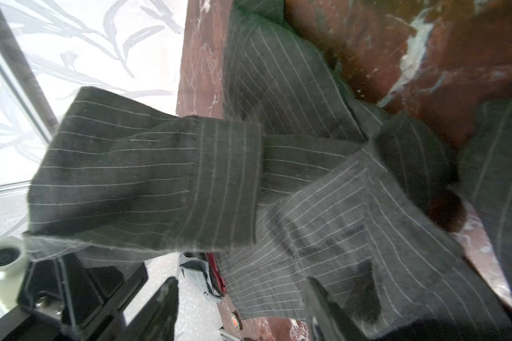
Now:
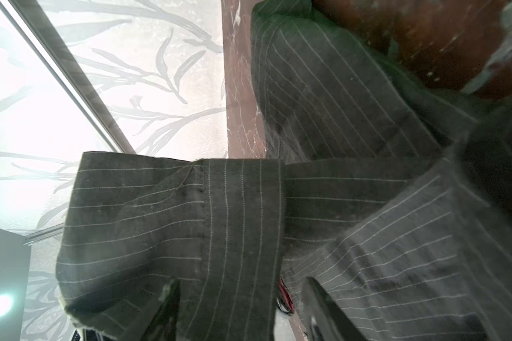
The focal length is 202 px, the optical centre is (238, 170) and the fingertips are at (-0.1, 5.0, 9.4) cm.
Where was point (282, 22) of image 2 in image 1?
[260, 21]
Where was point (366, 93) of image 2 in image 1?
[320, 95]
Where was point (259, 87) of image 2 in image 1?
[231, 74]
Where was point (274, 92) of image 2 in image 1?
[245, 82]
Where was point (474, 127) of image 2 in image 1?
[381, 126]
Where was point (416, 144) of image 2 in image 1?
[350, 136]
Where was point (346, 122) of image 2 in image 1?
[302, 116]
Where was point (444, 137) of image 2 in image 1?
[364, 133]
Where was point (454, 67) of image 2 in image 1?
[373, 89]
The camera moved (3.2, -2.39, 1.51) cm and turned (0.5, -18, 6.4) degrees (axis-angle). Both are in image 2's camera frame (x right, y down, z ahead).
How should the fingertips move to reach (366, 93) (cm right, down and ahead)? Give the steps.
In image 1: (320, 95)
Lens distortion: small
With the camera's turn undone = (320, 95) rotated by (-0.5, 18, -6.4) degrees = (396, 68)
Parallax in x = 396 − 366 = 30 px
Pixels from centre = 396 − 238 = 158 px
Depth = (focal length × move right − pixels from centre × move ahead) / parallax = (202 × 3.2 − 158 × 1.51) / 30 = (646.4 − 238.58) / 30 = 407.82 / 30 = 13.6 cm
Right of the camera ≈ 8.6 cm
Down from the camera ≈ -4.9 cm
From the fingertips = (right, down, depth) − fingertips = (8.6, -4.9, 13.6) − (-0.1, 5.0, 9.4) = (8.7, -9.9, 4.2) cm
Between the fingers? no
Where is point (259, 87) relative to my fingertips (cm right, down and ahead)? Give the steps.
In image 1: (231, 74)
Lens distortion: small
With the camera's turn undone = (231, 74) rotated by (-0.5, 18, -6.4) degrees = (285, 71)
Parallax in x = 285 − 259 = 26 px
Pixels from centre = 285 − 238 = 47 px
Depth = (focal length × move right − pixels from centre × move ahead) / parallax = (202 × 3.2 − 47 × 1.51) / 26 = (646.4 − 70.97) / 26 = 575.43 / 26 = 22.1 cm
Right of the camera ≈ 2.3 cm
Down from the camera ≈ -8.5 cm
From the fingertips = (right, down, depth) − fingertips = (2.3, -8.5, 22.1) − (-0.1, 5.0, 9.4) = (2.4, -13.5, 12.7) cm
Between the fingers? no
